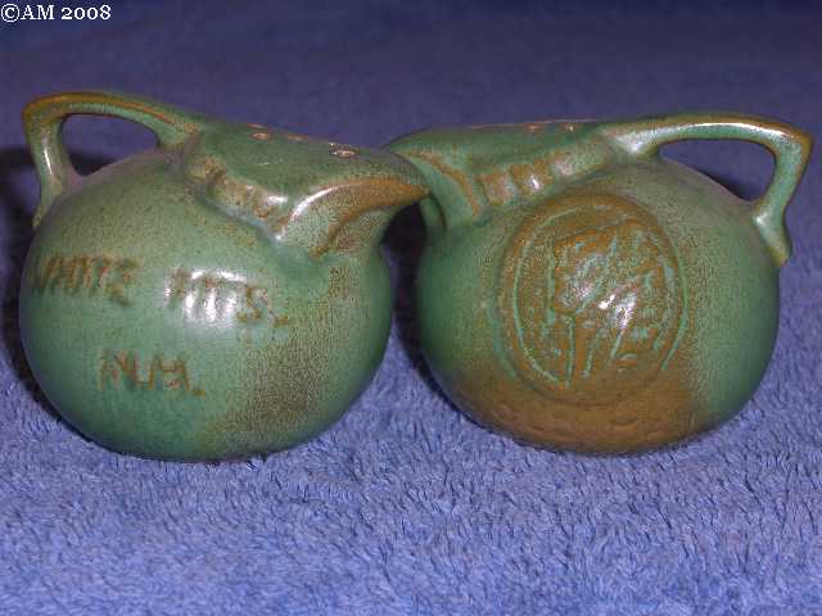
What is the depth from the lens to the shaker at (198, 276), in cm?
35.2
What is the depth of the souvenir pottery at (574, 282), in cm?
36.0
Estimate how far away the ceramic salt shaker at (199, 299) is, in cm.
35.2
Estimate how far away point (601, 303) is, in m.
0.333
